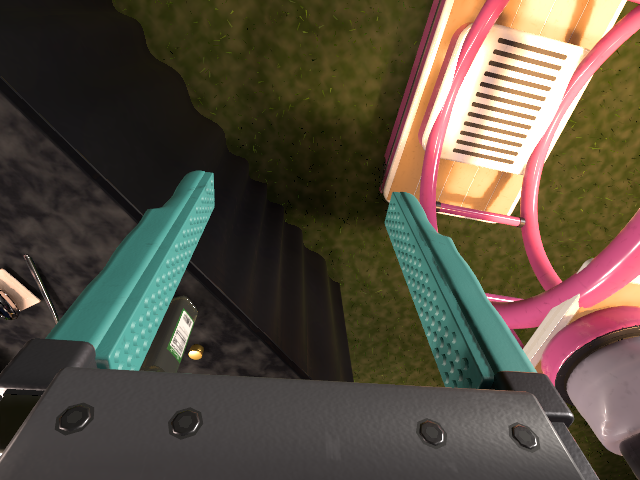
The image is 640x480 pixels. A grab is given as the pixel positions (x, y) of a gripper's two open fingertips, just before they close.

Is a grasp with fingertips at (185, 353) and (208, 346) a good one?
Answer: Yes

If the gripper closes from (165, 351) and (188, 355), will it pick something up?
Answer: No

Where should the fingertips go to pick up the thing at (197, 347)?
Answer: [[185, 347], [208, 352]]

